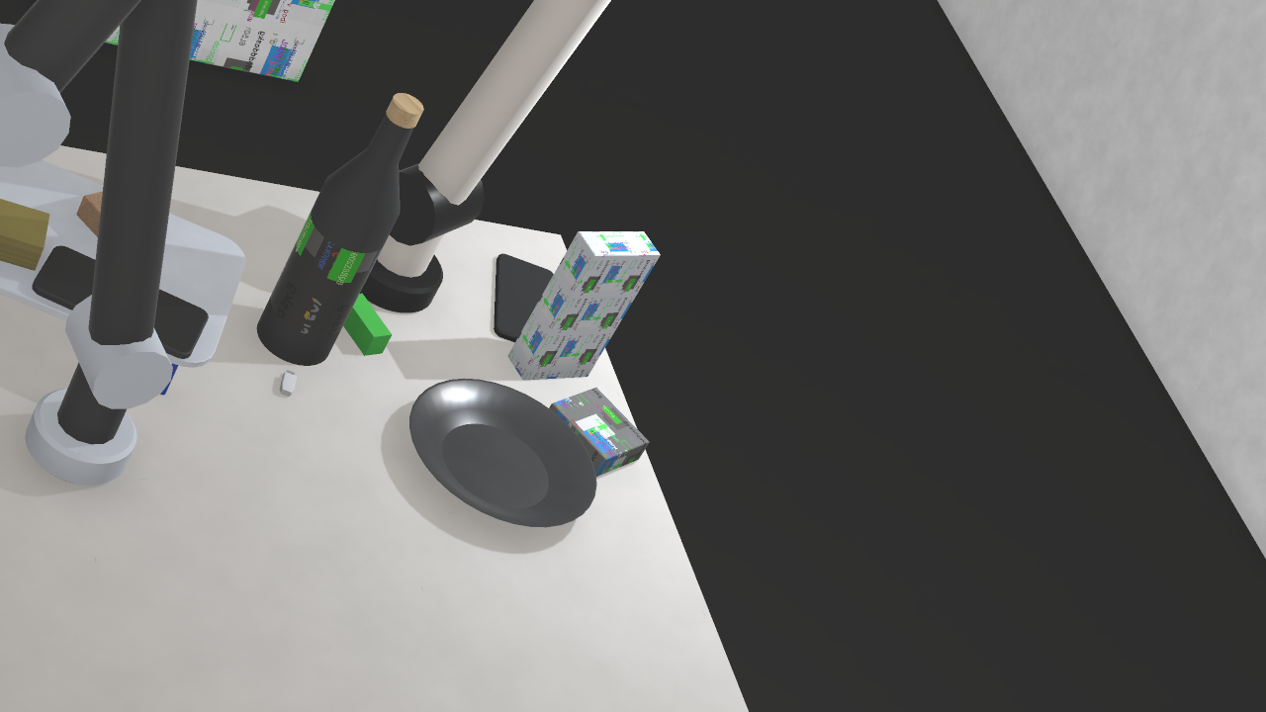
the block located at (367, 327) depth estimate: 2.28 meters.
the plug located at (288, 383) depth estimate: 2.19 meters.
the bottle located at (338, 244) depth estimate: 2.14 meters.
the phone located at (516, 294) depth estimate: 2.47 meters.
pixel (219, 330) depth estimate: 2.12 meters.
pixel (574, 276) depth estimate: 2.30 meters.
depth of pixel (136, 703): 1.83 meters.
proximity winner pixel (4, 189) vs pixel (932, 603): Pixel (4, 189).
